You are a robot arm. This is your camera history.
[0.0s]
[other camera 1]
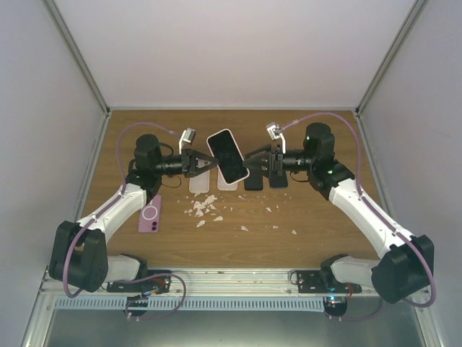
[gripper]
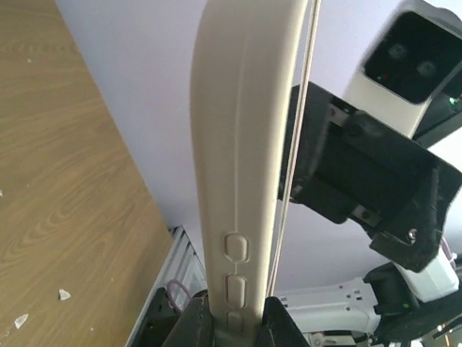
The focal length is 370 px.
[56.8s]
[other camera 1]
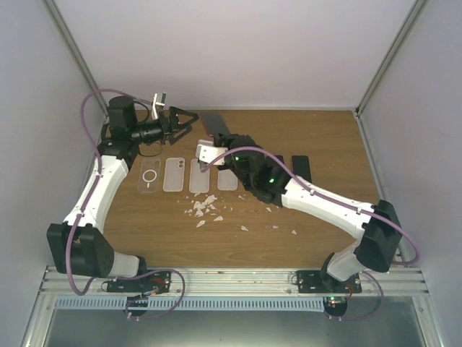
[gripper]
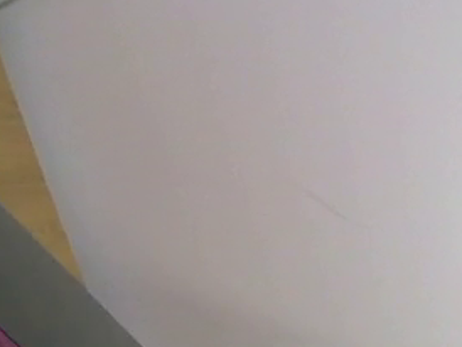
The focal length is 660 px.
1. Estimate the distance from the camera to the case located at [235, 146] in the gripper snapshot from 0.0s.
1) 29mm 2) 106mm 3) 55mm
3)
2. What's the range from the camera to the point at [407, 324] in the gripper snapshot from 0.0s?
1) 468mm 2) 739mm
1)
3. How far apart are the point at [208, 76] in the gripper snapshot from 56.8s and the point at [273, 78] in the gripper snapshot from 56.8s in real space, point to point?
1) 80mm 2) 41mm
1)
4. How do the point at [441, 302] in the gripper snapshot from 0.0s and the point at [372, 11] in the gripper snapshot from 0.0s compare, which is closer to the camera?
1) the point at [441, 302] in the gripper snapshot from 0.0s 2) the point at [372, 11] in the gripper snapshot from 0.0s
1)
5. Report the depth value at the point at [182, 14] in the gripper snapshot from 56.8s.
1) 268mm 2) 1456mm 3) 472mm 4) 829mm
4)
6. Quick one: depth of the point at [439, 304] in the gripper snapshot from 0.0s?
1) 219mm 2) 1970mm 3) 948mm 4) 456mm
4)
